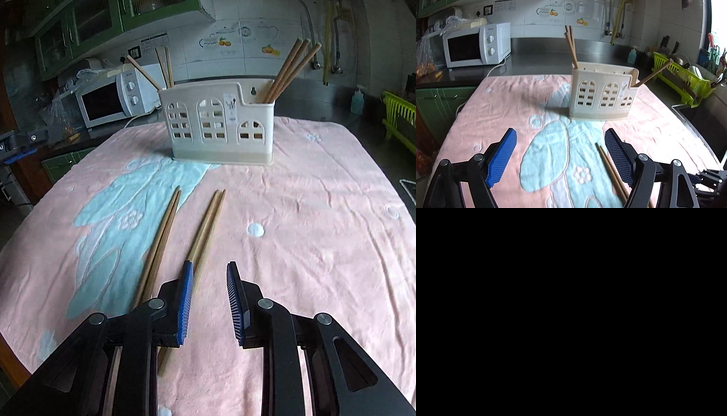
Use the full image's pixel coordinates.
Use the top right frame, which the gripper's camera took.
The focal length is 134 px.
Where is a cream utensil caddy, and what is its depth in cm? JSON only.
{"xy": [602, 93], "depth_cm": 31.8}
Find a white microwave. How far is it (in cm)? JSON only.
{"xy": [475, 49], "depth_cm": 64.4}
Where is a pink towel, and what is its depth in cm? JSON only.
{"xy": [499, 105], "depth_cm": 38.5}
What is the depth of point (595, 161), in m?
0.248
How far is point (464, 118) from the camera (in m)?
0.312
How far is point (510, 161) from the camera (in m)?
0.232
